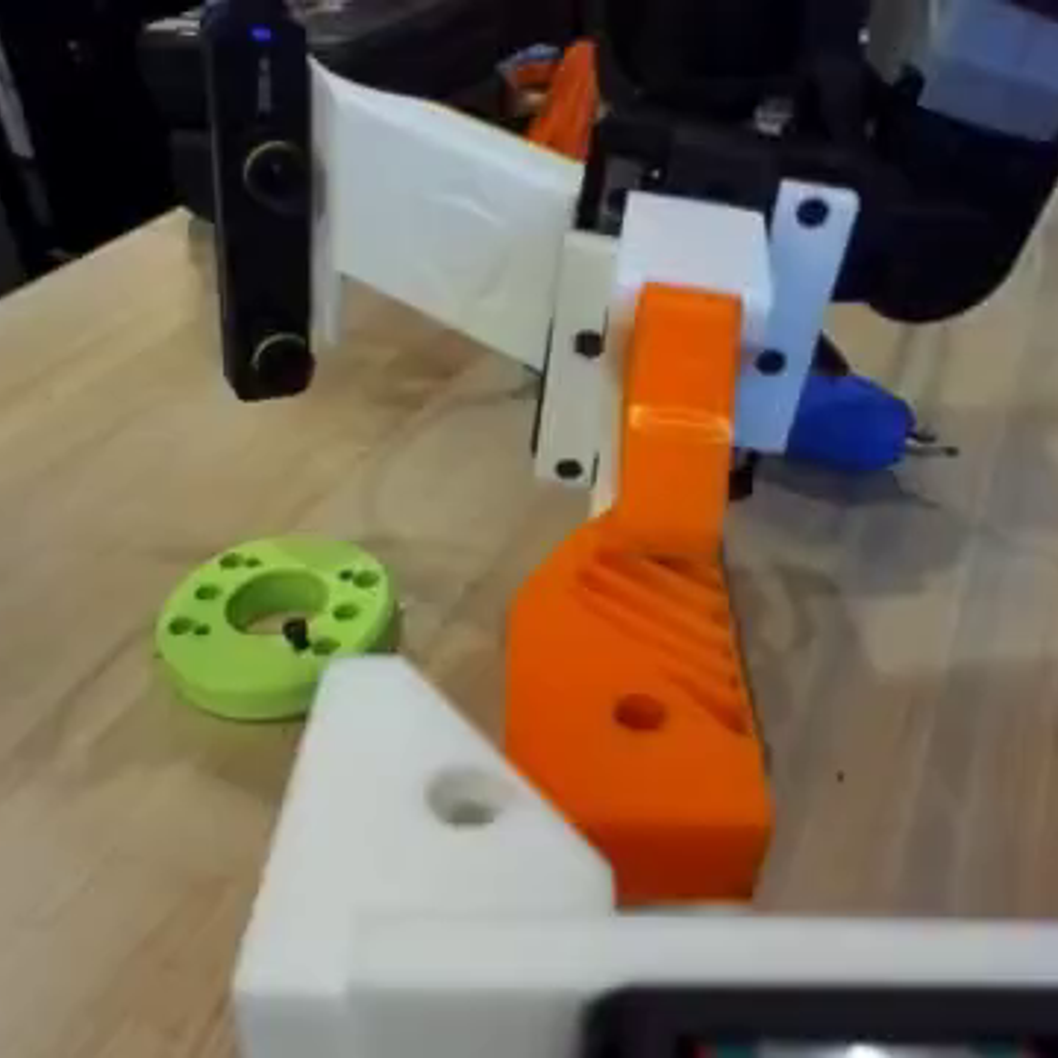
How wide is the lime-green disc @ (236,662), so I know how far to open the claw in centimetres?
About 8.7 cm, judging by the image.

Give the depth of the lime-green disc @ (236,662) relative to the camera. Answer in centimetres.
Its depth is about 37.9 cm.

